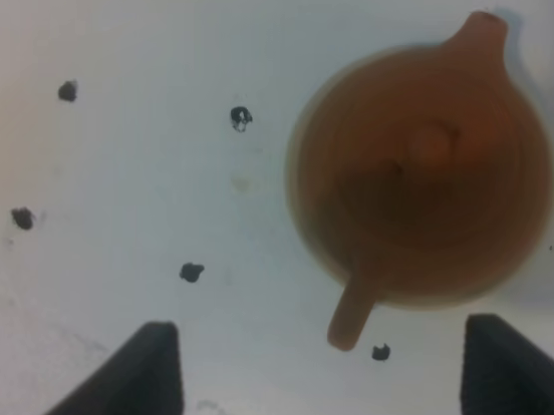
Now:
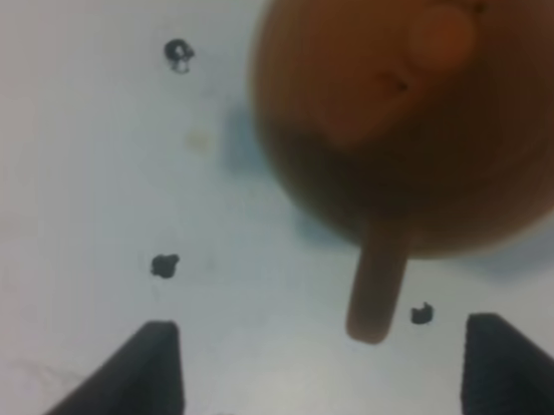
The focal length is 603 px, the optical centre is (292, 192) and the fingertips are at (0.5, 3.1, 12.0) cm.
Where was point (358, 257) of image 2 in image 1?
[347, 283]
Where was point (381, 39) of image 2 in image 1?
[393, 139]
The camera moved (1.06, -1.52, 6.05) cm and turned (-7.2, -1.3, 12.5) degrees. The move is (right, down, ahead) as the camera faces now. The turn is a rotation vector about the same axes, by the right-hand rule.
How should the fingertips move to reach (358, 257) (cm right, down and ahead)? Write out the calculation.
Same point in image 1: (347, 283)
Lens distortion: small
With the camera's turn undone = (347, 283) rotated by (7.2, 1.3, -12.5) degrees = (370, 192)
Parallax in y = 192 - 257 = -65 px
Pixels from centre = 192 - 192 = 0 px
Depth = (focal length * move down - pixels from centre * move ahead) / parallax = (603 * (-1.52) - 0 * 6.05) / (-65) = (-916.56 - 0) / (-65) = -916.56 / (-65) = 14.1 cm
Right of the camera = (x - centre x) * depth / focal length = (358 - 292) * 14.1 / 603 = 1.5 cm
Down from the camera = (y - centre y) * depth / focal length = (257 - 192) * 14.1 / 603 = 1.5 cm
From the fingertips = (right, down, depth) - fingertips = (1.5, 1.5, 14.1) - (0.5, 3.1, 12.0) = (1.0, -1.6, 2.1) cm
Is that point where the fingertips would close? no
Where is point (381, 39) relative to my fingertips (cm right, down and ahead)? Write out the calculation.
Same point in image 1: (393, 139)
Lens distortion: small
With the camera's turn undone = (393, 139) rotated by (7.2, 1.3, -12.5) degrees = (387, 39)
Parallax in x = 387 - 381 = 6 px, too small to triangulate
Depth: about 12.6 cm
Right of the camera = (x - centre x) * depth / focal length = (381 - 292) * 12.6 / 603 = 1.9 cm
Down from the camera = (y - centre y) * depth / focal length = (39 - 192) * 12.6 / 603 = -3.2 cm
From the fingertips = (right, down, depth) - fingertips = (1.9, -3.2, 12.6) - (0.5, 3.1, 12.0) = (1.4, -6.3, 0.6) cm
Is that point where the fingertips would close? no
